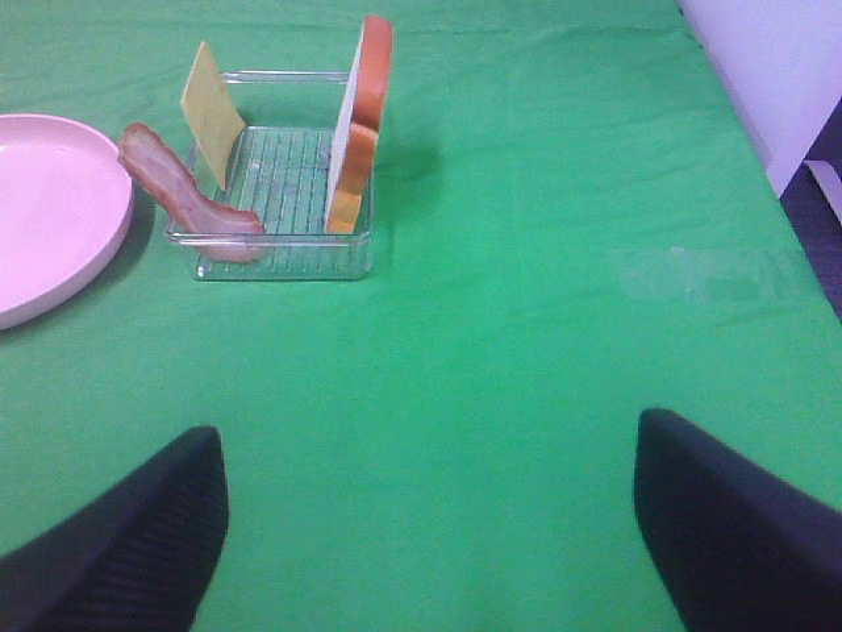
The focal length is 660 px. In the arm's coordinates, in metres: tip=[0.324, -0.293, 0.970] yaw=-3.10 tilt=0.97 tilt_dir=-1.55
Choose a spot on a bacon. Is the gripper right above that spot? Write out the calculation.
Bacon: at (148, 158)
Spot straight below the gripper: below the picture
Gap right in the picture ≈ -0.159 m
Gap up in the picture ≈ 0.265 m
Picture right, in the arm's axes = (cos(yaw), sin(yaw)) = (cos(-3.10), sin(-3.10)) = (-0.999, -0.042)
Picture up, in the arm's axes = (-sin(yaw), cos(yaw)) = (0.042, -0.999)
Move = gap right * picture right + gap up * picture up = -0.159 * (-0.999, -0.042) + 0.265 * (0.042, -0.999) = (0.170, -0.258) m
New position = tip + move = (0.324, -0.293) + (0.170, -0.258) = (0.494, -0.551) m
Distance to move = sqrt(0.170^2 + (-0.258)^2) = 0.309 m
Lined up (within 0.02 m)? 0.309 >= 0.02, so no
